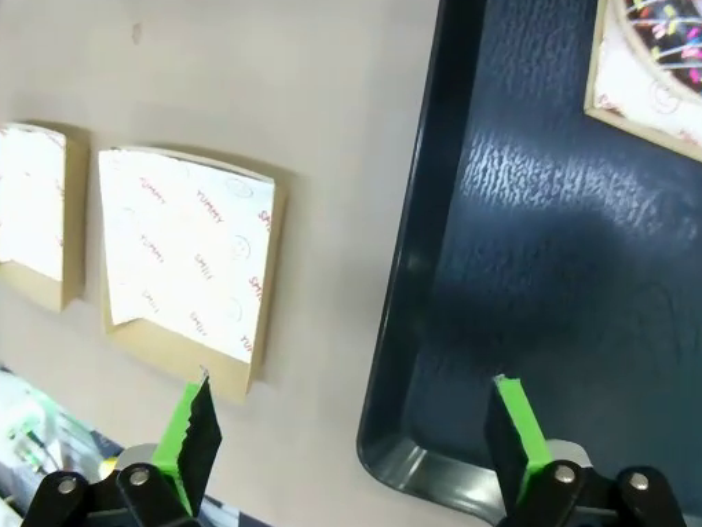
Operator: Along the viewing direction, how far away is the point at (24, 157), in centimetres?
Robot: 35.3cm.
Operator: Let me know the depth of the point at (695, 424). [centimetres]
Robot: 23.0cm.
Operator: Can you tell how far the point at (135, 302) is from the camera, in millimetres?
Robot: 354mm.
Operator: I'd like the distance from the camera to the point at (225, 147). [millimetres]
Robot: 304mm.
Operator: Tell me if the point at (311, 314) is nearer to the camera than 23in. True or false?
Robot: True.
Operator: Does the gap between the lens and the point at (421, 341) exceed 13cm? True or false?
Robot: True.
